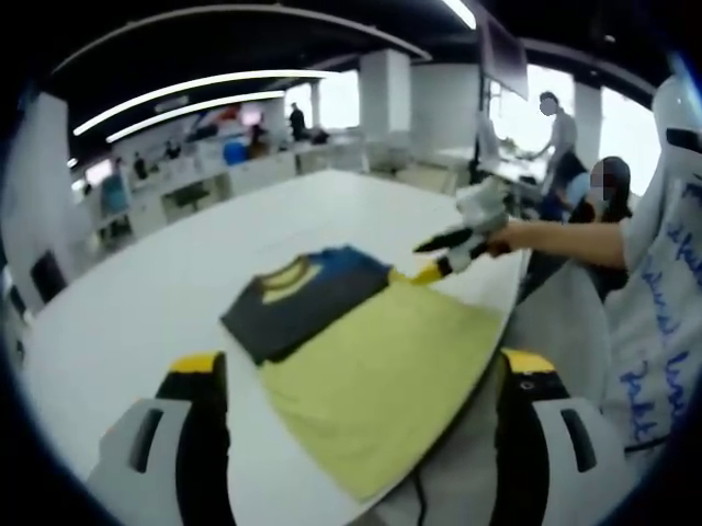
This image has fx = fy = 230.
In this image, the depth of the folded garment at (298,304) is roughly 41.8 centimeters.
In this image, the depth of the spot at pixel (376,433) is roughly 22.4 centimeters.
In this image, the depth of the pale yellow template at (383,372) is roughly 30.2 centimeters.
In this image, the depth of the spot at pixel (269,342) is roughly 32.9 centimeters.
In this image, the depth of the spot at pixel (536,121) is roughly 218.5 centimeters.
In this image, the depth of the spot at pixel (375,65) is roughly 338.2 centimeters.
